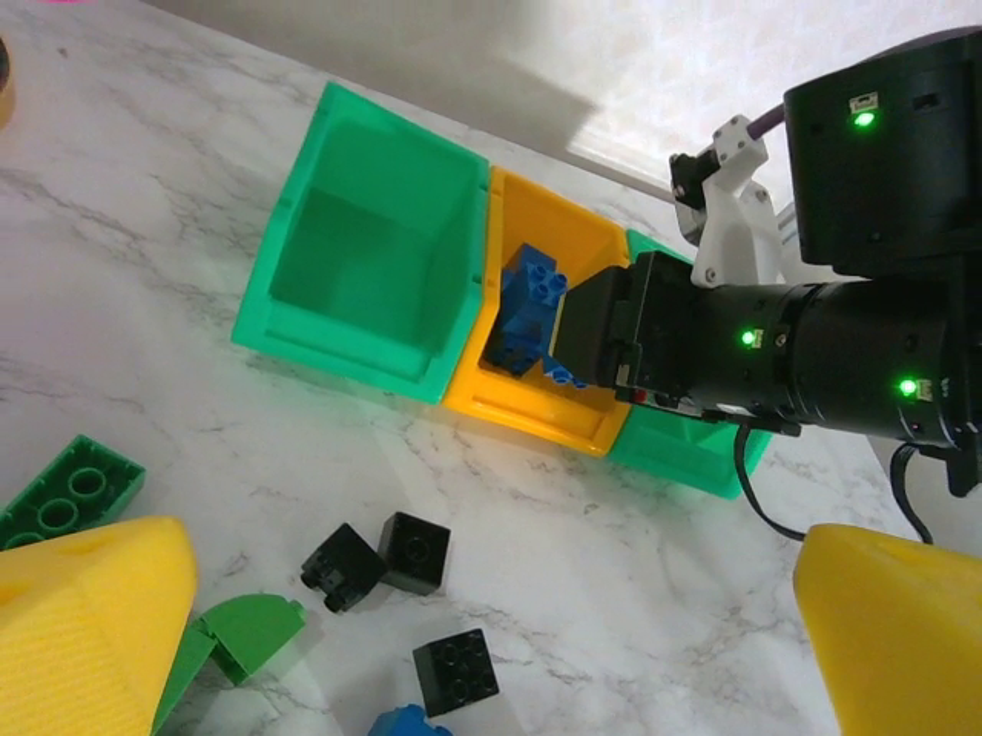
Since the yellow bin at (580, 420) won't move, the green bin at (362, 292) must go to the right in the image to meet it.
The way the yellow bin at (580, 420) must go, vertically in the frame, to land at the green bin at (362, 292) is up.
